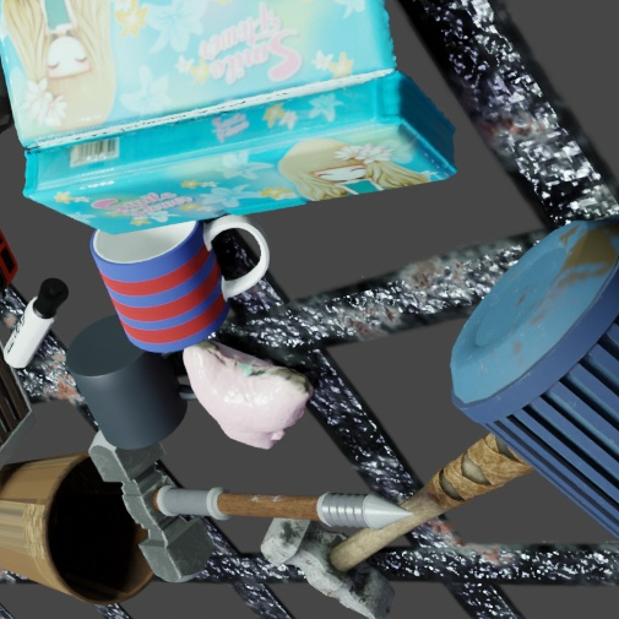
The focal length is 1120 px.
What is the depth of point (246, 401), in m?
0.79
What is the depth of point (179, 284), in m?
0.71
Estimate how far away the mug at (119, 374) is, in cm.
85.5
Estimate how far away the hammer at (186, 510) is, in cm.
85.0
